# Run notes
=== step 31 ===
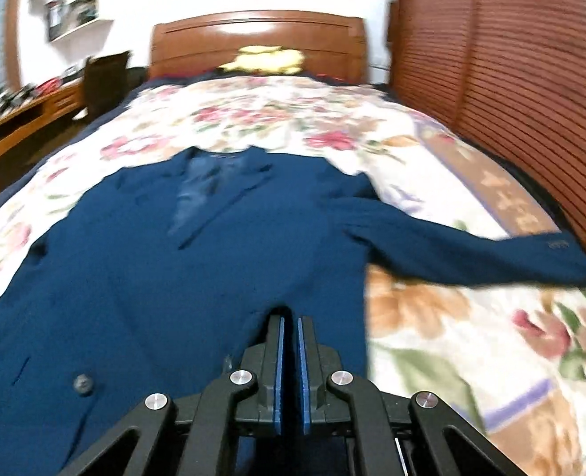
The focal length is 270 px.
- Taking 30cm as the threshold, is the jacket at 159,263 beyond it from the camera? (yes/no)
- No
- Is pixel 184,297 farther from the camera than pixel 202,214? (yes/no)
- No
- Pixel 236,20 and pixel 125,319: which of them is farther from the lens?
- Pixel 236,20
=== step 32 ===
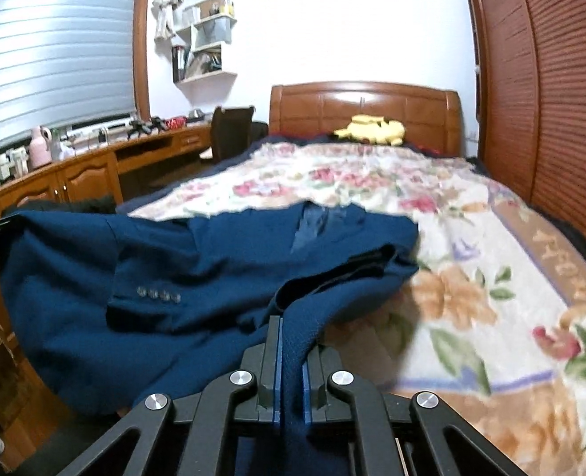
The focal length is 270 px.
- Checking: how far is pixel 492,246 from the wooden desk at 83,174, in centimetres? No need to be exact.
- About 160cm
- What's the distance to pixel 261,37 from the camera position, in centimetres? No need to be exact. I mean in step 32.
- About 184cm
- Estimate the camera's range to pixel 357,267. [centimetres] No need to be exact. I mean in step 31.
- About 28cm
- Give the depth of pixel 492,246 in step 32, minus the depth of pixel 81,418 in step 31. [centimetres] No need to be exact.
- 35cm
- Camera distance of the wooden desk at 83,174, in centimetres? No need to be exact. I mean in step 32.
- About 107cm
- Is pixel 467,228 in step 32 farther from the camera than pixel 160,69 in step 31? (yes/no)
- No
